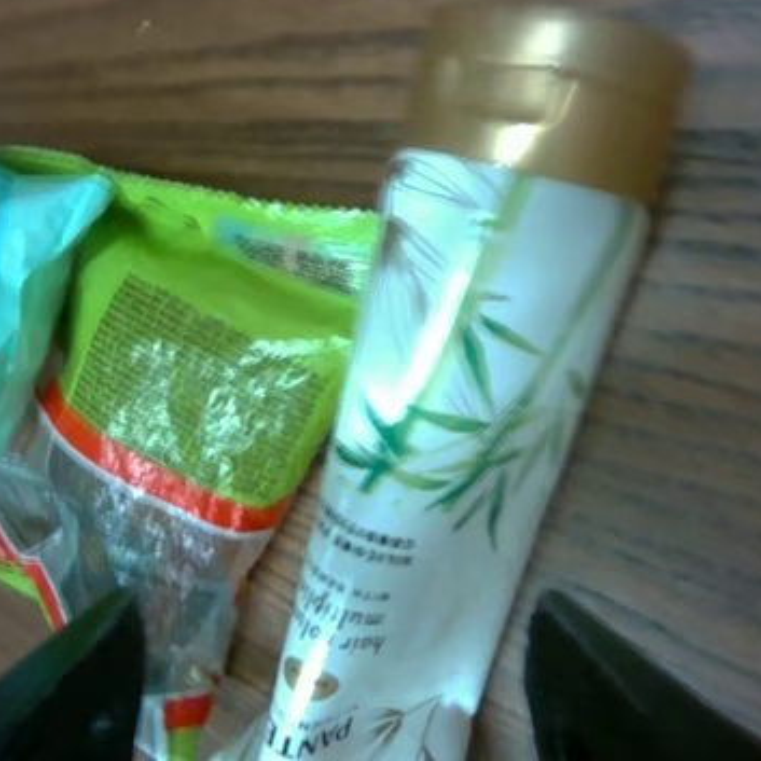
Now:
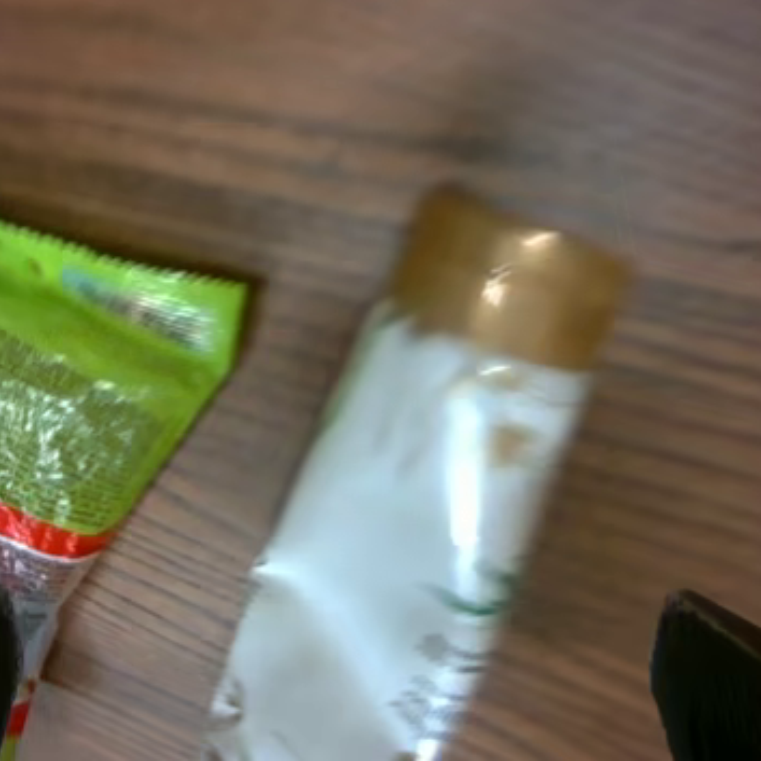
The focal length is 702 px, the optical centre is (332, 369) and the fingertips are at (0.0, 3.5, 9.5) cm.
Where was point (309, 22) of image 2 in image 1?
out of view
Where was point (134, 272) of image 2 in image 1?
[280, 210]
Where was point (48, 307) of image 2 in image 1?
[209, 266]
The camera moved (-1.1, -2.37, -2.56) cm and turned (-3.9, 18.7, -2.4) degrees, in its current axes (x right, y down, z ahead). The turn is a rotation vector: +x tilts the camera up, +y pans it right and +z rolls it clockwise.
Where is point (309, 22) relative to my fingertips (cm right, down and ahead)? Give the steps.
In image 1: out of view, so can't triangulate
Depth by eye: about 17.5 cm
Right of the camera = (x - centre x) * depth / focal length = (309 - 332) * 17.5 / 702 = -0.6 cm
Down from the camera = (y - centre y) * depth / focal length = (22 - 369) * 17.5 / 702 = -8.7 cm
From the fingertips = (right, down, depth) - fingertips = (-0.6, -8.7, 17.5) - (0.0, 3.5, 9.5) = (-0.6, -12.2, 8.0) cm
Between the fingers? no
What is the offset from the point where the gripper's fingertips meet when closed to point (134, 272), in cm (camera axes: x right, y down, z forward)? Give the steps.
In image 1: (280, 210)
Lens distortion: small
Corrected for the turn = (280, 210) rotated by (3.9, -18.7, 2.4) degrees = (40, 136)
Parallax in y = 136 - 272 = -136 px
Pixels from centre = 136 - 369 = -233 px
Depth = (focal length * move down - pixels from centre * move ahead) / parallax = (702 * (-2.37) - (-233) * (-2.56)) / (-136) = (-1663.74 - 596.48) / (-136) = -2260.22 / (-136) = 16.6 cm
Right of the camera = (x - centre x) * depth / focal length = (134 - 332) * 16.6 / 702 = -4.7 cm
Down from the camera = (y - centre y) * depth / focal length = (272 - 369) * 16.6 / 702 = -2.3 cm
From the fingertips = (right, down, depth) - fingertips = (-4.7, -2.3, 16.6) - (0.0, 3.5, 9.5) = (-4.7, -5.8, 7.1) cm
Between the fingers? no
